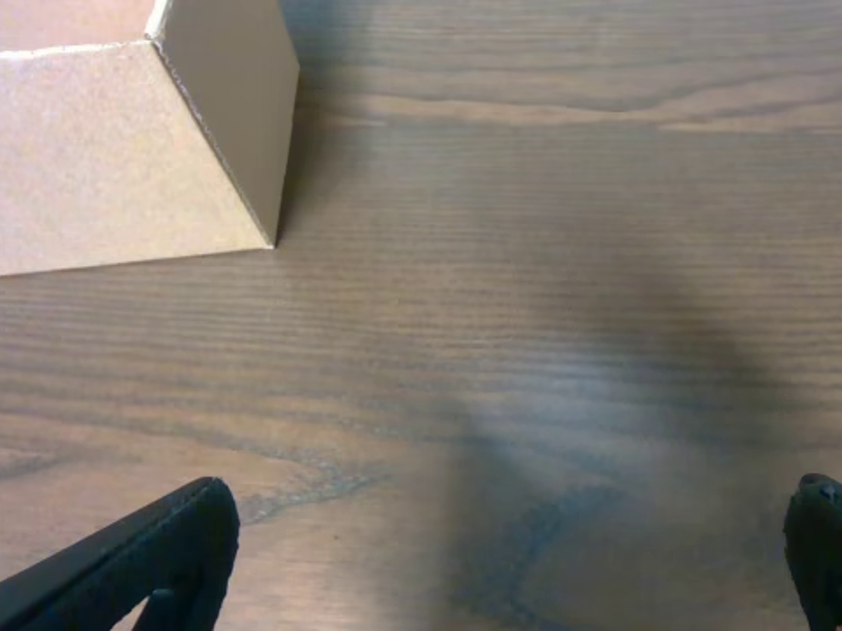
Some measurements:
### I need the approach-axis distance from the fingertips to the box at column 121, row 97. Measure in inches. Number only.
5

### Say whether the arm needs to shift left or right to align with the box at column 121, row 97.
left

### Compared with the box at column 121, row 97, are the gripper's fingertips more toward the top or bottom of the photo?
bottom

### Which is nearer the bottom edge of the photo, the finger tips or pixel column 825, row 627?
pixel column 825, row 627

